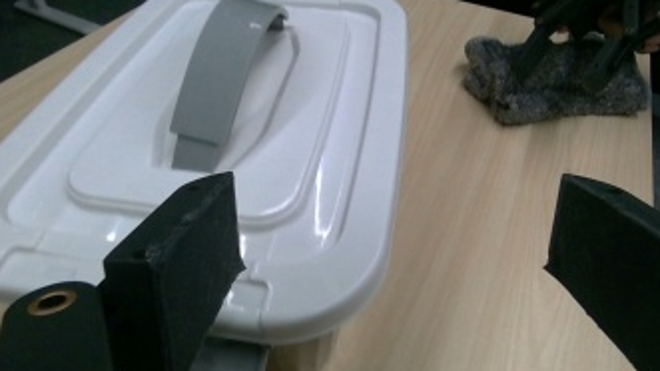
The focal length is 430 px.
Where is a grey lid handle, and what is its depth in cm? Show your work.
Location: (244, 16)
Edges: (176, 166), (255, 0)
Size in the image = √((255 − 176)² + (166 − 0)²) = 184 px
True size ≈ 8.5 cm
Distance from the camera = focal length × true size ÷ size in the image = 430 × 8.5 ÷ 184 = 19.9 cm
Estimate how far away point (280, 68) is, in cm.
23.3
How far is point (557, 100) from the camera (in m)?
0.410
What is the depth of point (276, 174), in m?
0.179
